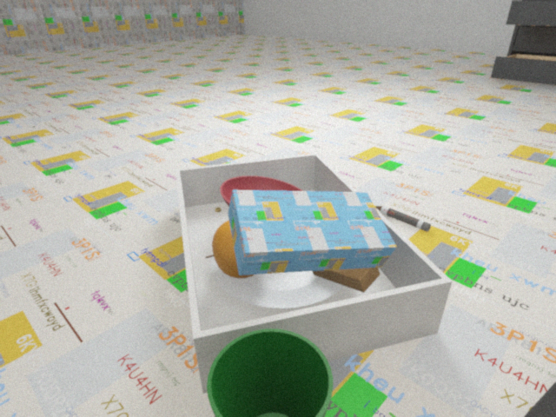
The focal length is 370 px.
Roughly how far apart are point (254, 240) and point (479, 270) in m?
0.335

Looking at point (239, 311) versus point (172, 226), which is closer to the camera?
point (239, 311)

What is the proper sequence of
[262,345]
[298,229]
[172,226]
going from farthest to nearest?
[172,226] → [298,229] → [262,345]

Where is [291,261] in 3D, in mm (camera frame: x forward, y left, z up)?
(383, -14, -54)

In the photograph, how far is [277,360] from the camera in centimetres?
31.1

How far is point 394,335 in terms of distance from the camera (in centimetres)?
39.4

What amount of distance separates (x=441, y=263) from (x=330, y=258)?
217 millimetres

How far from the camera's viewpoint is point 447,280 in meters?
0.379

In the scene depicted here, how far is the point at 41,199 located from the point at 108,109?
68.1 cm

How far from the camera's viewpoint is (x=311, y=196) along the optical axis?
0.435m

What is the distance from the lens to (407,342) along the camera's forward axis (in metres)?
0.404

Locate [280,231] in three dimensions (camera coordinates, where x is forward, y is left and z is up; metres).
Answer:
(0.384, -0.002, -0.024)

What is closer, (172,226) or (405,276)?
(405,276)

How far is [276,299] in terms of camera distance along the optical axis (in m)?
0.443

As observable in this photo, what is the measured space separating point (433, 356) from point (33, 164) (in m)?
0.906

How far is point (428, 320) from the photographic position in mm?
398

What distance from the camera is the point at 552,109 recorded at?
1237 mm

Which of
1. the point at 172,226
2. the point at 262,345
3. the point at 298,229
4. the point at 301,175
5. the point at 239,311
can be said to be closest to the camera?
the point at 262,345

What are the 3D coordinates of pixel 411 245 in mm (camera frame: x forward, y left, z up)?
(433, -156, -43)

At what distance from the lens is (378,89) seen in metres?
1.525

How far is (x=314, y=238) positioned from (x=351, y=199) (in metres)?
0.090

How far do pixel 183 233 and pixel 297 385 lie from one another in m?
0.233
